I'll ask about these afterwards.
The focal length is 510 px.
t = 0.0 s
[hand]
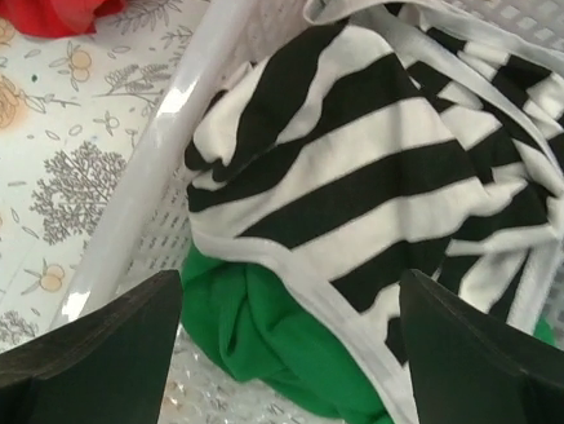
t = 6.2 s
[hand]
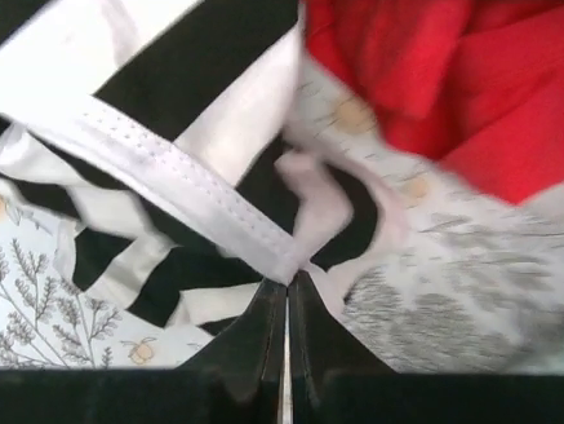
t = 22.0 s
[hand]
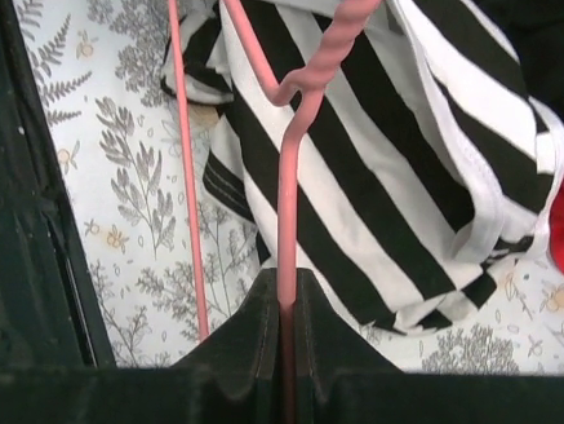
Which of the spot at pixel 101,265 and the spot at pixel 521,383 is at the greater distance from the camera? That would be the spot at pixel 101,265.
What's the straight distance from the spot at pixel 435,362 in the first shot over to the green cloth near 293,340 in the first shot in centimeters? ~14.1 cm
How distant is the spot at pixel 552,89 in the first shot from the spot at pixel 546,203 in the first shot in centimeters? I get 5.2 cm.
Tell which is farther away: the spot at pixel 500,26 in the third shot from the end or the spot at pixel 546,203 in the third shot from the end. The spot at pixel 500,26 in the third shot from the end is further.
